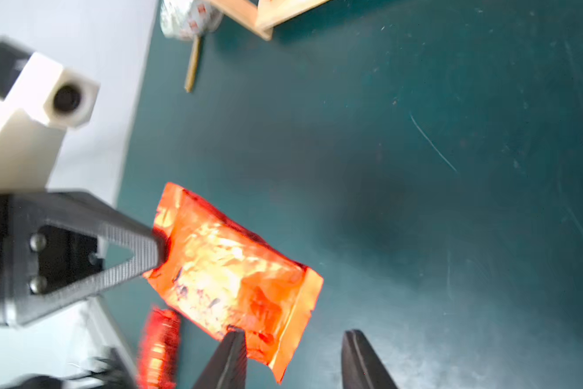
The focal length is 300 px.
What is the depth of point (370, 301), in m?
0.198
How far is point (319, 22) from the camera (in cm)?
28.7
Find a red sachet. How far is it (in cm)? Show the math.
Location: (225, 279)
Edges: (167, 243), (303, 331)
Apparent span = sqrt((303 - 167)^2 + (331 - 243)^2) = 162 px
Actual span ≈ 8.3 cm
Depth = focal length * actual span / apparent span = 300 * 8.3 / 162 = 15.4 cm
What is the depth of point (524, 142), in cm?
15.6
